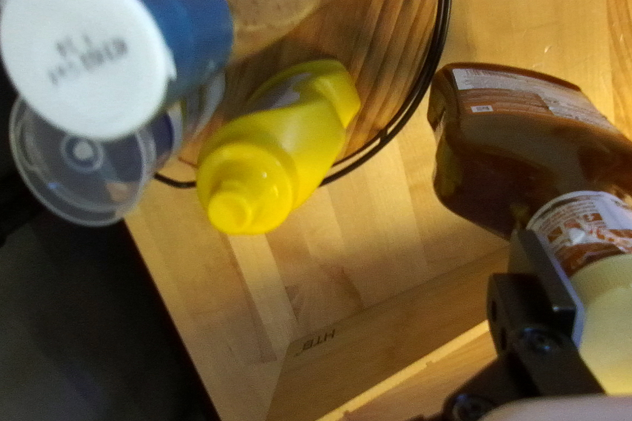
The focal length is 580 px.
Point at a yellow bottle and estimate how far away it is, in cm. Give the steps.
Position in the image: (268, 155)
Opposite edges: (245, 113), (318, 185)
Size in pixels = √((318 − 245)² + (185 − 113)²) = 103 px
Physical size ≈ 4.4 cm
Depth = focal length × physical size ÷ size in pixels = 580 × 4.4 ÷ 103 = 24.8 cm
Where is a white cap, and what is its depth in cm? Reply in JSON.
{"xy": [89, 65], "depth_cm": 14.2}
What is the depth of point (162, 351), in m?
0.697
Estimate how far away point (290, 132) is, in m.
0.246
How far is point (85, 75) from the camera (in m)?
0.143
